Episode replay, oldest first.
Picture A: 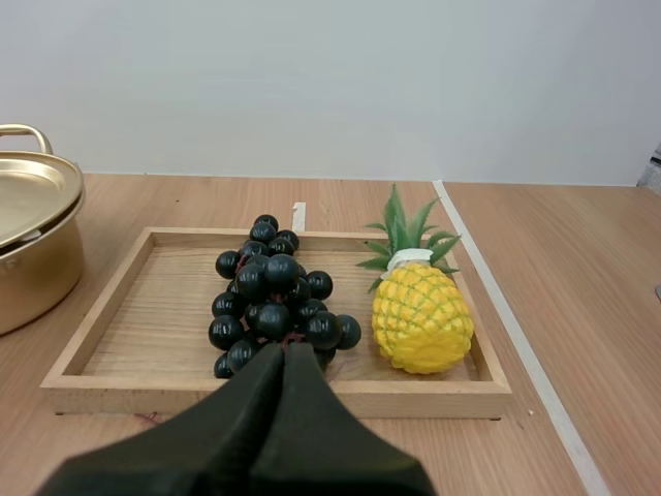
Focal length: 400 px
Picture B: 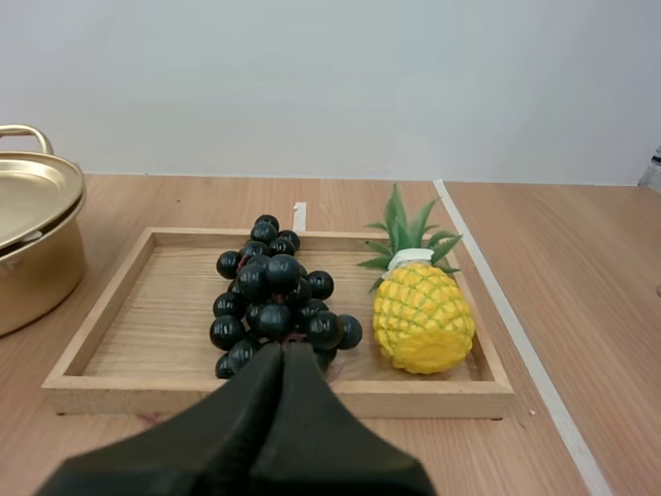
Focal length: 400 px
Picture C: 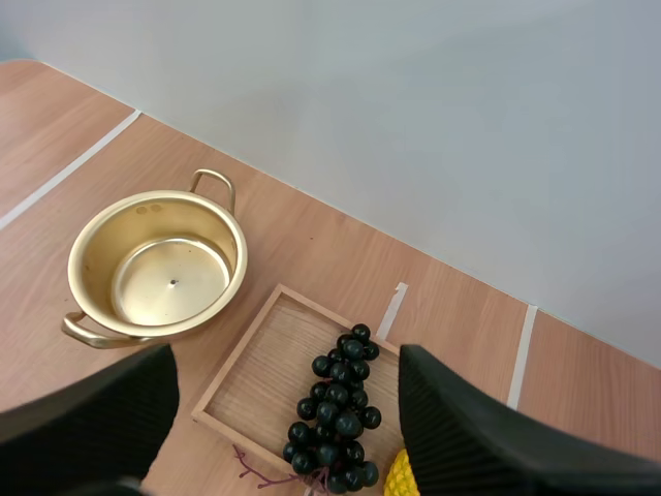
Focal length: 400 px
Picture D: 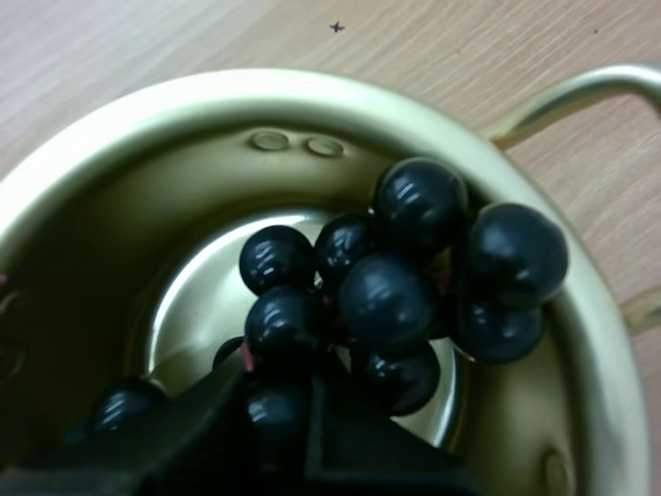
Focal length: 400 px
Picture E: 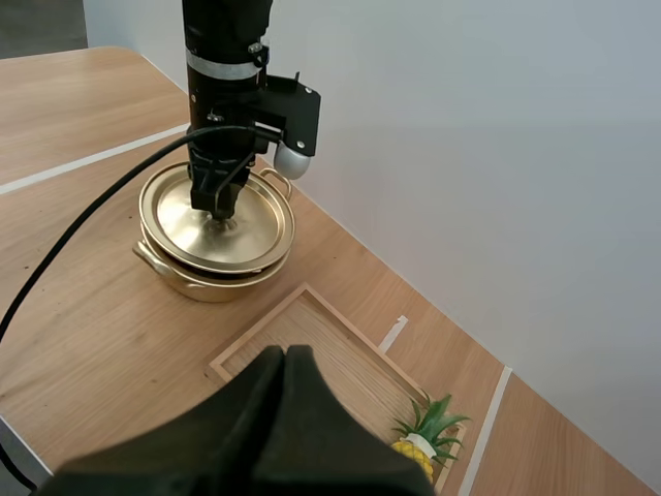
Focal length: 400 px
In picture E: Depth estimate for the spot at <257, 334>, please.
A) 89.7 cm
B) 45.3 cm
B
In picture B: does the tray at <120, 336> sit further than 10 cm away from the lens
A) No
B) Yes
B
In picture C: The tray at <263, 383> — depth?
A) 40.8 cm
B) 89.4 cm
A
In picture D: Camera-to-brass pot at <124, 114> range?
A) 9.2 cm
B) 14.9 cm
A
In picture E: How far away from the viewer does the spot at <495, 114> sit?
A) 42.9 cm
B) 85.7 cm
A
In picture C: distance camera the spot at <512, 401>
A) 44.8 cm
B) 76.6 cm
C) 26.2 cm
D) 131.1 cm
A
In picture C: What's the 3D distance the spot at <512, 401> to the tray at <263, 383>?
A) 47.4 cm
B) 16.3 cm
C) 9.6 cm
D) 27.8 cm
D
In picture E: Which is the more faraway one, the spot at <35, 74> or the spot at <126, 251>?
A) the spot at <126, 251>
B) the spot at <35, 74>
B
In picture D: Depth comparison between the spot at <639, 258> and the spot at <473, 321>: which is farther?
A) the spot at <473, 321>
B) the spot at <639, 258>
B
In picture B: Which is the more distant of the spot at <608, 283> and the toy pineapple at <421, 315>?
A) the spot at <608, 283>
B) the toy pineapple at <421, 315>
A
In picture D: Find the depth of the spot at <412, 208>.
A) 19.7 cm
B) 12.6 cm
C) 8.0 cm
C
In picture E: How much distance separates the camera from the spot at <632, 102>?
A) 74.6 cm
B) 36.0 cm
B
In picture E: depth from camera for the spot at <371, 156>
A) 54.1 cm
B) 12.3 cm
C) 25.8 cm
A
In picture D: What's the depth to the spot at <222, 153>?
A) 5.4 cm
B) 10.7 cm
B
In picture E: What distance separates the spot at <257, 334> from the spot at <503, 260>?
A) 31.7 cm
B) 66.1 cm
A
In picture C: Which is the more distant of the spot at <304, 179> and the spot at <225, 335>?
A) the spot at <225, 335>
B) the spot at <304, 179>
B
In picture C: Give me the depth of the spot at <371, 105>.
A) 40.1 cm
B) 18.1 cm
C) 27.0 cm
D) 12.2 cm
A
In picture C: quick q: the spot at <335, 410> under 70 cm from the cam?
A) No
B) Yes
B
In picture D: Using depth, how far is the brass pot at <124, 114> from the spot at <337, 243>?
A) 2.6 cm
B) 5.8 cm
B
